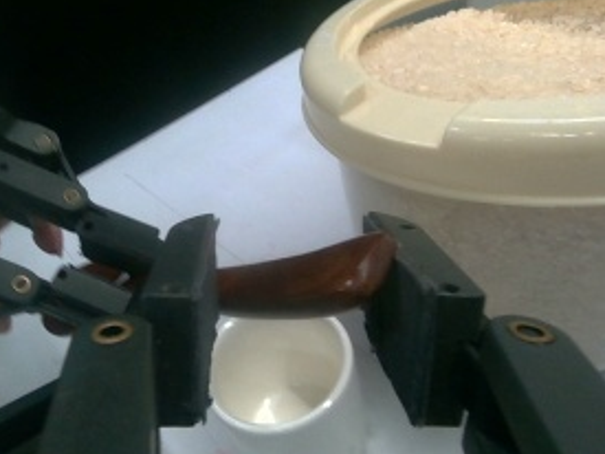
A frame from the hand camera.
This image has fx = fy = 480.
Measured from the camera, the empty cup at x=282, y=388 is 0.248 m away.
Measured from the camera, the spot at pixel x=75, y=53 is 1.031 m away.
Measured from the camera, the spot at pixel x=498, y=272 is 0.186 m away.
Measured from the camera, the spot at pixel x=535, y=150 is 0.141 m away.
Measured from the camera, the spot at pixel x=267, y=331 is 0.221 m away.
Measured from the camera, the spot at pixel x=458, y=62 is 0.214 m away.
